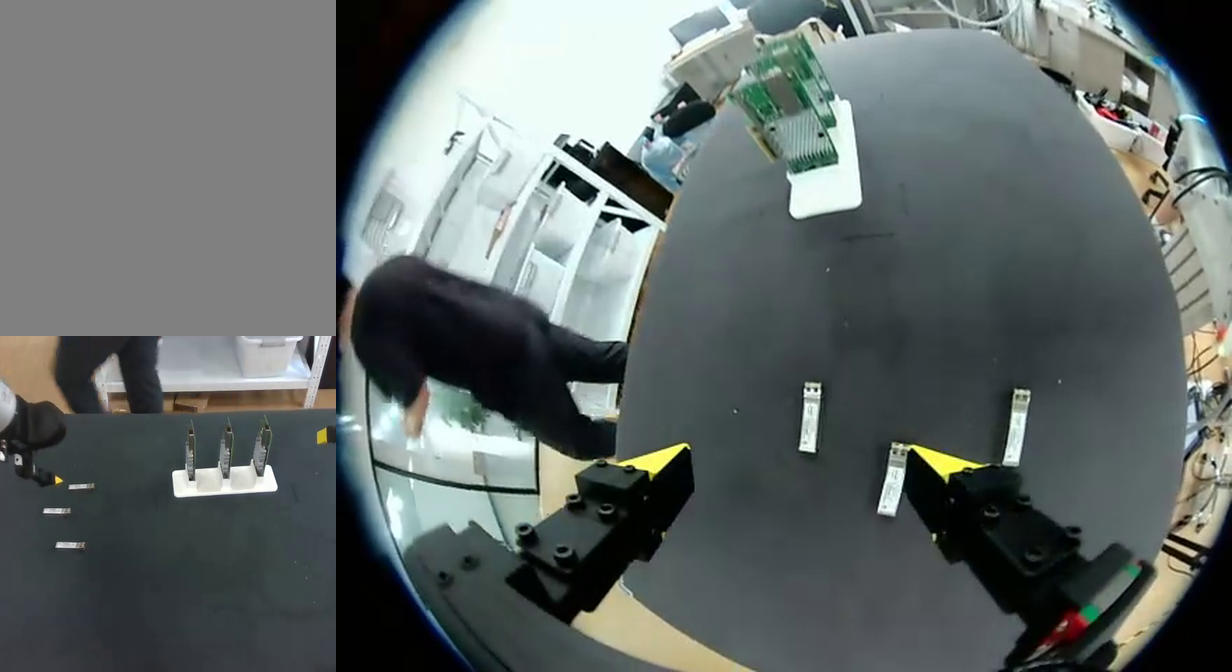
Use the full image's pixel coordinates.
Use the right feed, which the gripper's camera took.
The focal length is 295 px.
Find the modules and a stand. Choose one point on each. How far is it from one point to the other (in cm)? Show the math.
Modules: at (811, 417), depth ~ 23.4 cm
Stand: at (826, 191), depth ~ 29.3 cm
Gap in the image plane ~ 22.9 cm
Depth gap = 29.3 - 23.4 = 5.9 cm
Total distance = sqrt(gap in the image plane**2 + depth gap**2) = sqrt(22.9**2 + 5.9**2) = 23.6 cm
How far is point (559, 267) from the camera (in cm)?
100.8
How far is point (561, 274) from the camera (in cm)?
102.5
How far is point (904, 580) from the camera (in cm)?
16.5
